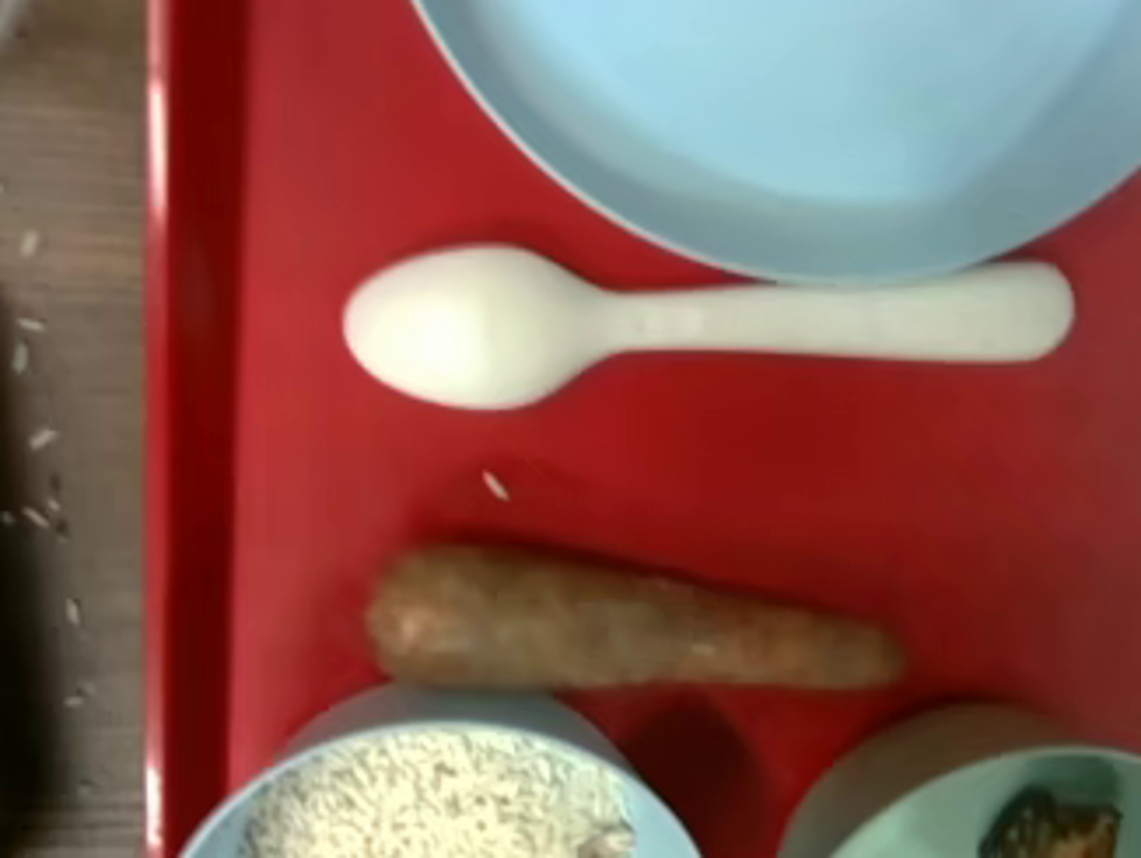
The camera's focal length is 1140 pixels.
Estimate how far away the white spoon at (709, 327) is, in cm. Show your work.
Actual size ≈ 15.9 cm
Endpoints: (344, 327), (1069, 327)
Size in the image = 1069 - 344 = 725 px
Depth = focal length × actual size / size in the image = 1140 × 15.9 / 725 = 25.0 cm
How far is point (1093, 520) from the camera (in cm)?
28.2
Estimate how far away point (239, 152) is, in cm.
22.4
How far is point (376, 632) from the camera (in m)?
0.236
